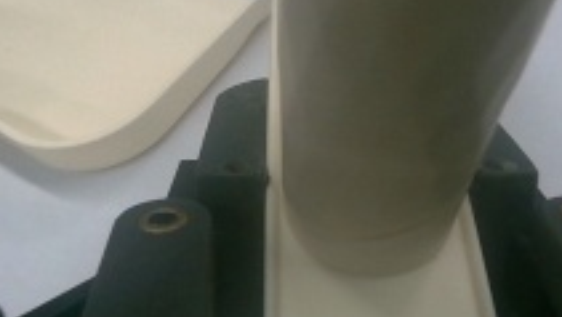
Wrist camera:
whats closer to the camera pixel <446, 233> or pixel <419, 105>
Options: pixel <446, 233> | pixel <419, 105>
pixel <419, 105>
What's the distance to pixel <352, 145> from the camera position?
Options: 1.2 inches | 5.5 inches | 2.6 inches | 11.5 inches
2.6 inches
What is the true 3D distance from pixel <446, 198> to pixel <251, 249>?
Options: 1.1 inches | 1.6 inches
1.1 inches
Compare the depth of pixel <99, 22> and pixel <446, 198>. Which is farther?
Options: pixel <99, 22> | pixel <446, 198>
pixel <99, 22>
Tell me how far into the scene pixel <22, 238> sits, measured from the camera.
Options: 7.5 inches | 4.7 inches | 2.9 inches
7.5 inches
Is distance camera to pixel <251, 249> smaller than 7 inches?
Options: Yes | No
Yes
How much distance lies between pixel <352, 145> and pixel <22, 238>, point to point?
Options: 3.0 inches | 0.7 inches | 6.1 inches | 1.5 inches
6.1 inches
